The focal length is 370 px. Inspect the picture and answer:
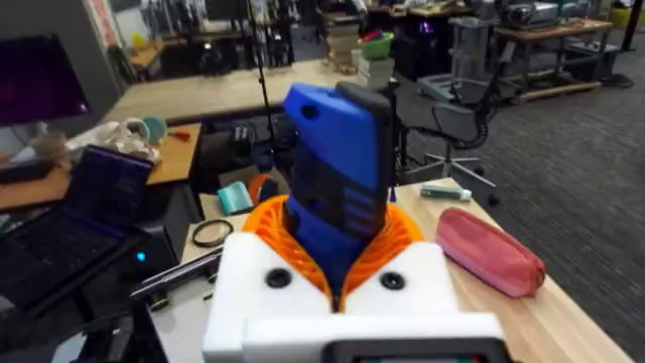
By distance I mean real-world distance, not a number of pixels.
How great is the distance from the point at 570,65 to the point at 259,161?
457.5 cm

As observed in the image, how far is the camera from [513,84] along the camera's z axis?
4.666m

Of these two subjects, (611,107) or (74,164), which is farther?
(611,107)

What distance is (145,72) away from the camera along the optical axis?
3.541m

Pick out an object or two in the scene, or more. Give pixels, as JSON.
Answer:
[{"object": "blue screwdriver", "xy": [338, 187]}]

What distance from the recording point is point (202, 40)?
369.4cm

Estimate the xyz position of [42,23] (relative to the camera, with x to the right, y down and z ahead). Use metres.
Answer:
(-1.913, -1.027, 2.477)

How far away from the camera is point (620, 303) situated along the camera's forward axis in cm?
187.4

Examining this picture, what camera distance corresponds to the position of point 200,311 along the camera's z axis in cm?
42.5

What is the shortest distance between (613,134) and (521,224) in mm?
1948

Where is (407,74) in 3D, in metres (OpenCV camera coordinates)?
(1.044, -1.323, 4.776)

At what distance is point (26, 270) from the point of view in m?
0.829

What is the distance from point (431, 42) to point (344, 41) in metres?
2.421

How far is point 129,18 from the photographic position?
4.197 meters

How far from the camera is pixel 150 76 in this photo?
3.734m

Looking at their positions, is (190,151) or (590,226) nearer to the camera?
(190,151)

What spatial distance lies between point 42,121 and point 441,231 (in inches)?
71.23
